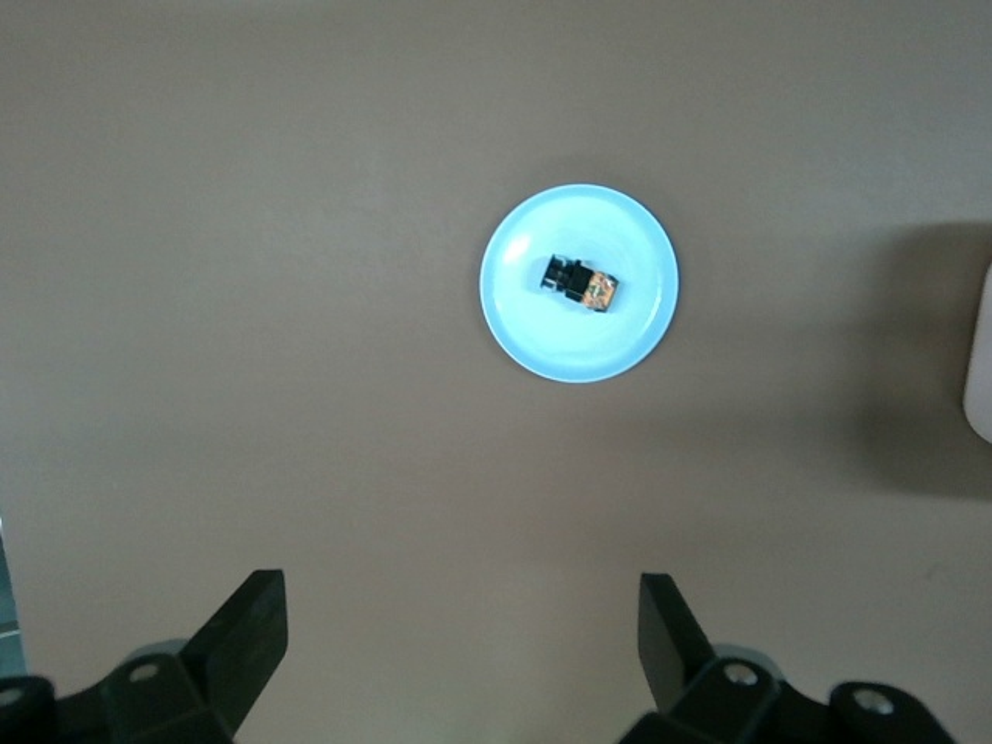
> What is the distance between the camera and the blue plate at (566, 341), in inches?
23.2 in
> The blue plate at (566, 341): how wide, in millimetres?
186 mm
